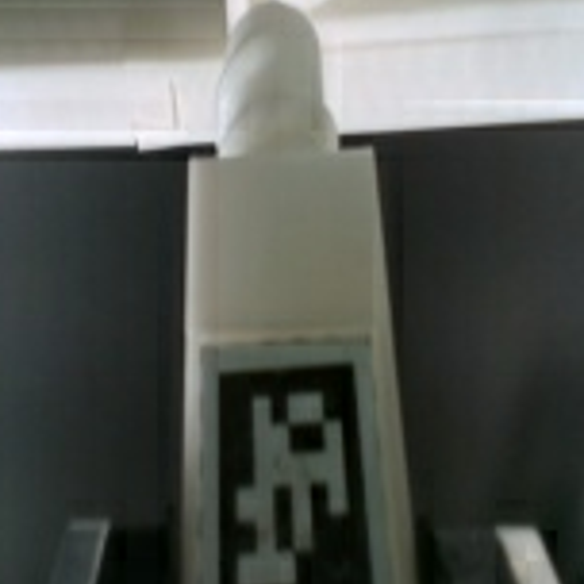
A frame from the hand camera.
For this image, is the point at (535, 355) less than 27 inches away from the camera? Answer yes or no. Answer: Yes.
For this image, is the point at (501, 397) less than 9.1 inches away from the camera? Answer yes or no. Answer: No.
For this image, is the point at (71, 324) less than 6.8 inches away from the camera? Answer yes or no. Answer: No.
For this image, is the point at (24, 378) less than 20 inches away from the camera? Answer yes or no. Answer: Yes.
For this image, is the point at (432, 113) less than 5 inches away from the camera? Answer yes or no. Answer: No.
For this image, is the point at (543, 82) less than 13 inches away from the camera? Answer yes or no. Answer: Yes.
